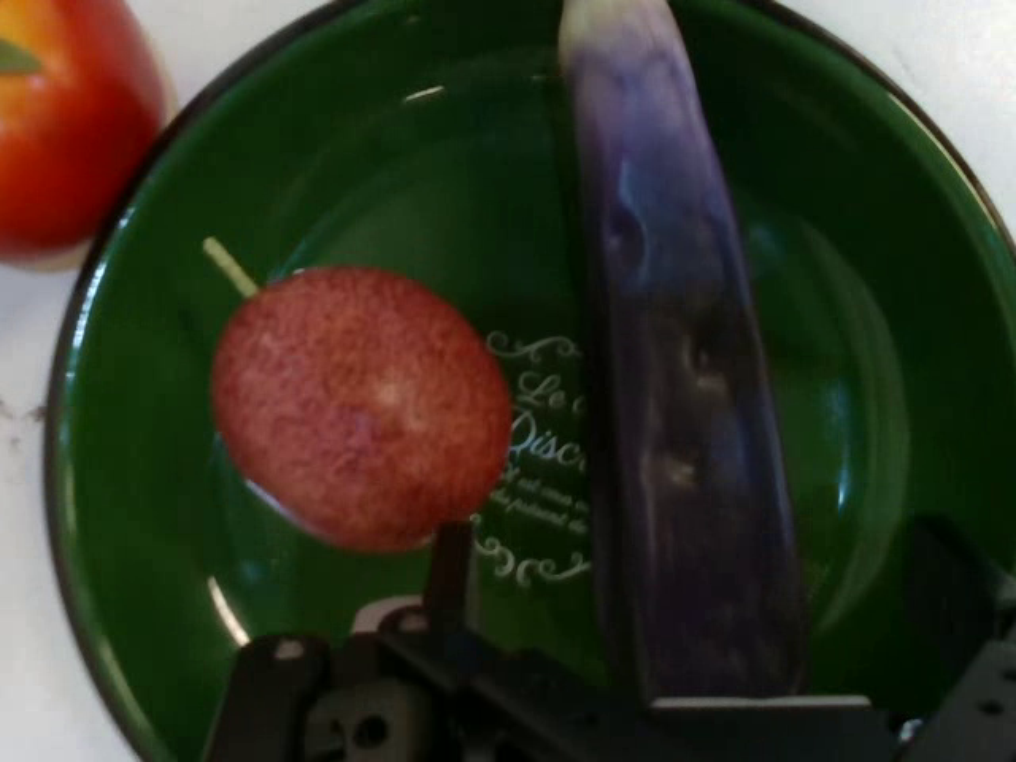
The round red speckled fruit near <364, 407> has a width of 6.6 cm.
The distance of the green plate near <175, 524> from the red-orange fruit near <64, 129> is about 9.7 cm.
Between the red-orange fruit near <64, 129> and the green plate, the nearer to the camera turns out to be the red-orange fruit.
